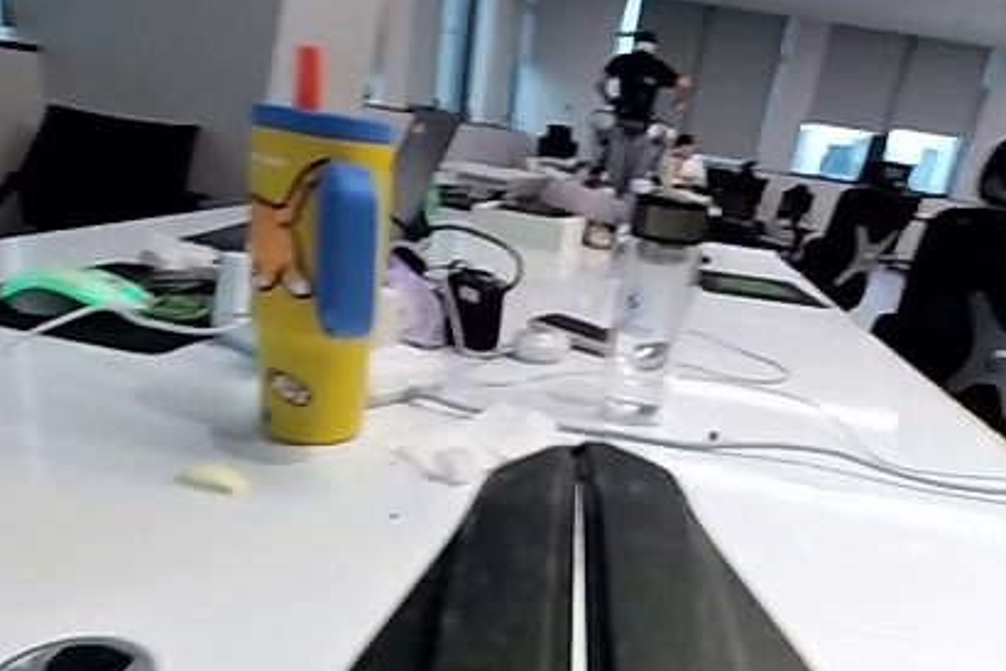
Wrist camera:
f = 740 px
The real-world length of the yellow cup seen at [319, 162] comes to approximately 20.7 cm.
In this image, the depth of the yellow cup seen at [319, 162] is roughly 43.3 cm.
